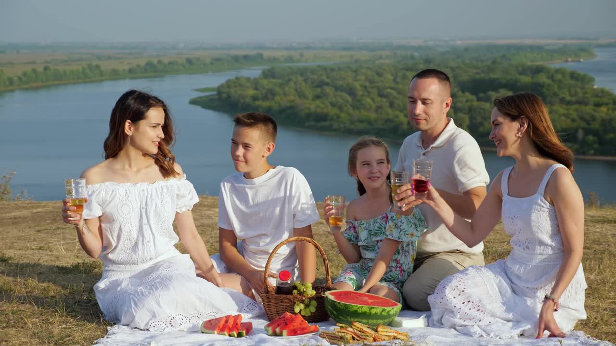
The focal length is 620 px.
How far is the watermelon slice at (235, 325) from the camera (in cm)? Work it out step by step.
Opposite edges: (237, 314), (233, 337)
Physical size ≈ 15.4 cm
Apparent size = √((237 - 233)² + (337 - 314)²) = 23 px
Distance from the camera = focal length · physical size / apparent size = 620 · 15.4 / 23 = 415.1 cm
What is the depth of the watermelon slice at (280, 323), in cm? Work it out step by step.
Opposite edges: (287, 312), (268, 335)
Physical size ≈ 19.5 cm
Apparent size = √((287 - 268)² + (335 - 312)²) = 30 px
Distance from the camera = focal length · physical size / apparent size = 620 · 19.5 / 30 = 403.0 cm
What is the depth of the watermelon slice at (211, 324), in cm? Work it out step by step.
Opposite edges: (200, 326), (225, 320)
Physical size ≈ 17.5 cm
Apparent size = √((225 - 200)² + (326 - 320)²) = 26 px
Distance from the camera = focal length · physical size / apparent size = 620 · 17.5 / 26 = 417.3 cm
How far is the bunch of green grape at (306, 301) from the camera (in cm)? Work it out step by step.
Opposite edges: (305, 283), (305, 316)
Physical size ≈ 23.6 cm
Apparent size = 316 - 283 = 33 px
Distance from the camera = focal length · physical size / apparent size = 620 · 23.6 / 33 = 443.4 cm
